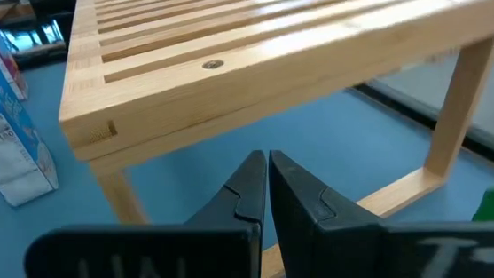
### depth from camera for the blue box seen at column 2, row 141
253mm.

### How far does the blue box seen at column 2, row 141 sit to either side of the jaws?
225mm to the left.

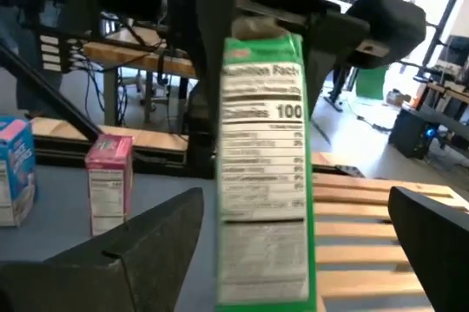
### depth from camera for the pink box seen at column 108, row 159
334mm.

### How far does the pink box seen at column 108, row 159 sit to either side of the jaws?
210mm to the left.

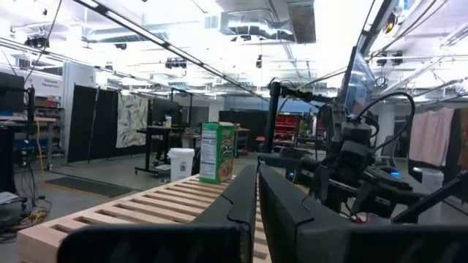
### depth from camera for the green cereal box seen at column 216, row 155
475mm.

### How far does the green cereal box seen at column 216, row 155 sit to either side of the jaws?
50mm to the left.

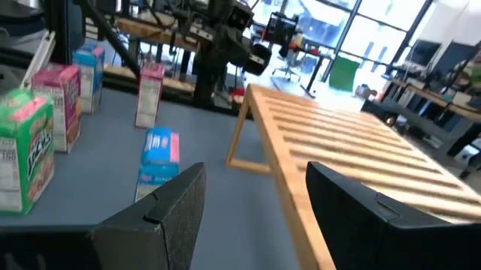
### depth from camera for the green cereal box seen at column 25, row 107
255mm.

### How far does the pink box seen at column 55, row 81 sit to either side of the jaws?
259mm to the left.

